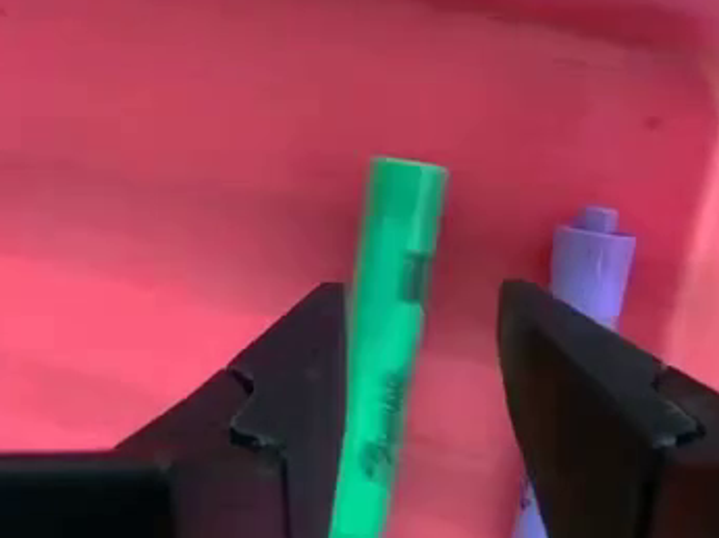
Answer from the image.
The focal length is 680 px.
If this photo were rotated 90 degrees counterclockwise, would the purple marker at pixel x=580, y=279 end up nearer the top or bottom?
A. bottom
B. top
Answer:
B
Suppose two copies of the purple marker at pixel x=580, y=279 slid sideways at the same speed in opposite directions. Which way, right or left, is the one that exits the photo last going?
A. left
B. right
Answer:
A
